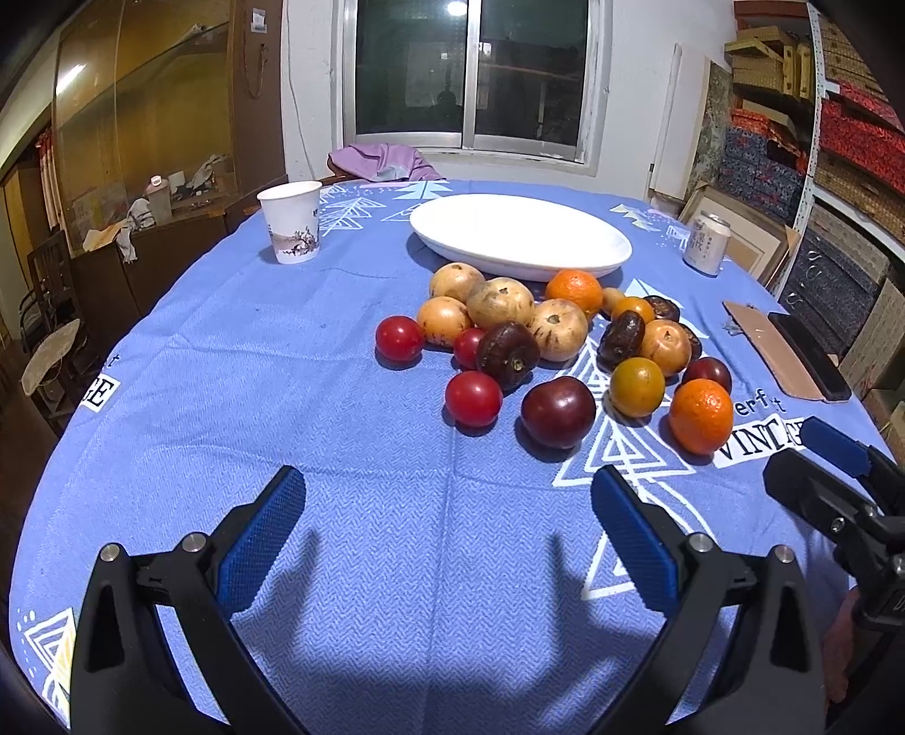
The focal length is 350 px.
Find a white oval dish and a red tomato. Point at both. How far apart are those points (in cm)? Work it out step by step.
White oval dish: pixel (521, 238), depth ≈ 40.3 cm
Red tomato: pixel (473, 398), depth ≈ 18.0 cm
Offset in the image plane ≈ 19.7 cm
Depth offset = 40.3 − 18.0 = 22.3 cm
Total distance = √(offset in the image plane² + depth offset²) = √(19.7² + 22.3²) = 29.8 cm
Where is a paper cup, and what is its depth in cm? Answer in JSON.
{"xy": [288, 228], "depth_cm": 32.0}
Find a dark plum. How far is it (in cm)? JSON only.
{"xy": [557, 412], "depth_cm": 16.5}
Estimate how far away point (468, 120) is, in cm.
123.0
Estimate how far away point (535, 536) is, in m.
0.142
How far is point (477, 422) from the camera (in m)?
0.182
